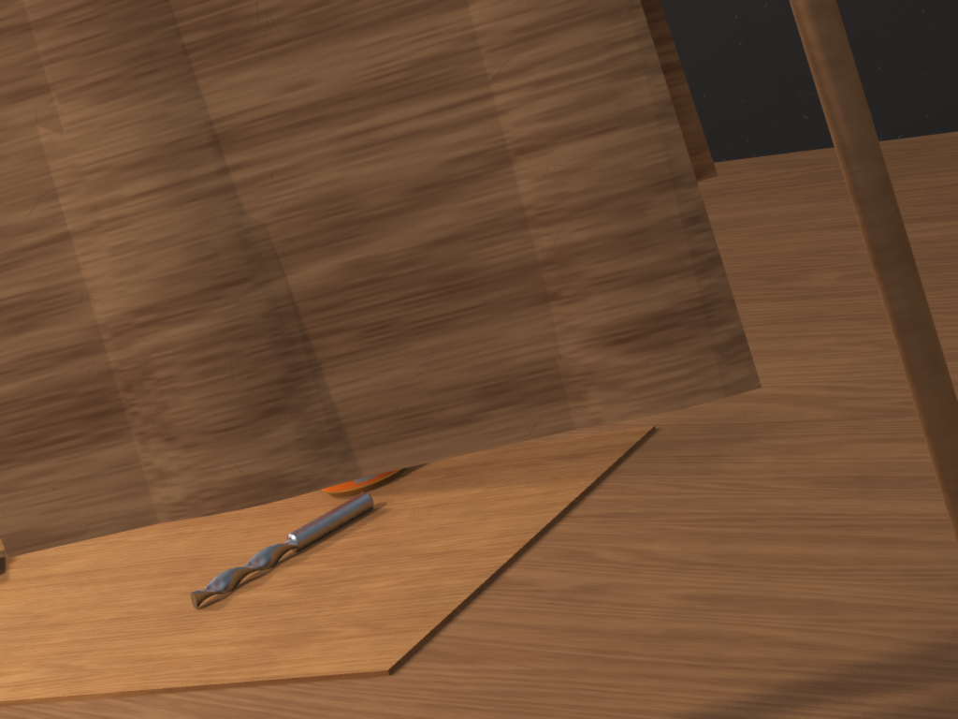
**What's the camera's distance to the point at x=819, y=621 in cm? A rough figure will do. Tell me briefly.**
Roughly 93 centimeters.

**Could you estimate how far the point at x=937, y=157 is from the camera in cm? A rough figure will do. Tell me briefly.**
159 centimeters, roughly.

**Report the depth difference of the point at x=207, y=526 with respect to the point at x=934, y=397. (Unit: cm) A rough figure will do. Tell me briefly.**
by 59 centimeters

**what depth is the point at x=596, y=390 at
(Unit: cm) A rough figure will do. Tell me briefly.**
77 centimeters.

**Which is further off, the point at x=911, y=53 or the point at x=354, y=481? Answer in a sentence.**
That's the point at x=911, y=53.

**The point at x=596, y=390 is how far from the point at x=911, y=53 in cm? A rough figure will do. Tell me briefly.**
About 94 centimeters apart.

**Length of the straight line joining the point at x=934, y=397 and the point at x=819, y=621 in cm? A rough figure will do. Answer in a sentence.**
That's roughly 21 centimeters.

